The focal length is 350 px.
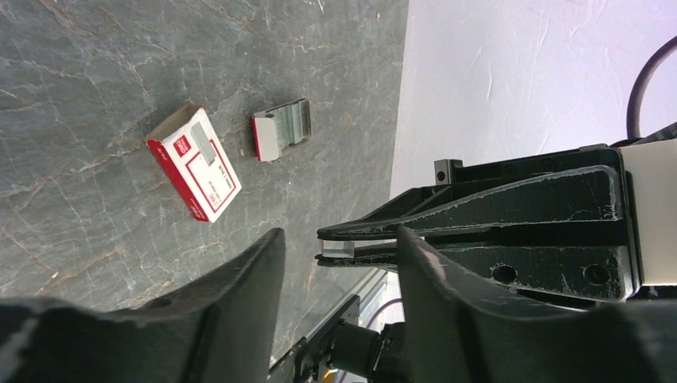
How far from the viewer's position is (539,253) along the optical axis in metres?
0.14

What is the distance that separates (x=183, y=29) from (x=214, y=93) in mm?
43

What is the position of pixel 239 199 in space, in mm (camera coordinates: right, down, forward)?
(-83, 5, 275)

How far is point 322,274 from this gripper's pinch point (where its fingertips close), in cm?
31.3

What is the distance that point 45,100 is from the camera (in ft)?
0.48

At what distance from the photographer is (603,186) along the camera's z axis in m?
0.13

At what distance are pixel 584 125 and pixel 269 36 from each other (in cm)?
58.2

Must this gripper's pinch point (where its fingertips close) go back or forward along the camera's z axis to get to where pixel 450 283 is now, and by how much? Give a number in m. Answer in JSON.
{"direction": "back", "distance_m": 0.063}

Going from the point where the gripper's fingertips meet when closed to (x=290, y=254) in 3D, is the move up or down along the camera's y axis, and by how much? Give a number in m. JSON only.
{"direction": "down", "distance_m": 0.046}

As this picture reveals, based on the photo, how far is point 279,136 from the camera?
0.30 meters

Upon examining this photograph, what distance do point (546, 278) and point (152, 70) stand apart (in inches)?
8.74

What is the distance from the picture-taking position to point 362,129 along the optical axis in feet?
1.67

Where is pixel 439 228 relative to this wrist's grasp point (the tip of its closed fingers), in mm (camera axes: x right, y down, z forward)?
(44, -3, 2)

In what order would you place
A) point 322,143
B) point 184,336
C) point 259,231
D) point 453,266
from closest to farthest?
point 184,336
point 453,266
point 259,231
point 322,143

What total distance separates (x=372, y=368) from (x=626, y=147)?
0.39 m

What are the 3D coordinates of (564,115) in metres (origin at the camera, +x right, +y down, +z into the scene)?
(0.393, -0.138, 0.612)

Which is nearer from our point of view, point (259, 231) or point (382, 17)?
point (259, 231)

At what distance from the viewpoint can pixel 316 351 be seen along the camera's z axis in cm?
44.1

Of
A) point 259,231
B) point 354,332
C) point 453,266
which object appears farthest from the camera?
point 354,332

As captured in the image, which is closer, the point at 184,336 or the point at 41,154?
the point at 184,336

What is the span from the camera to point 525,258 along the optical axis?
14.4cm

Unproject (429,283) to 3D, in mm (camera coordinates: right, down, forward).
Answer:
(24, 25, 95)

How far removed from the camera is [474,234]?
0.494ft

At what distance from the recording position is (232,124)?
25.6cm

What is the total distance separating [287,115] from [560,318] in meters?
0.29

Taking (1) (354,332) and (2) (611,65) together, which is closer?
(1) (354,332)

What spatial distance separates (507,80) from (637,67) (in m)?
0.20
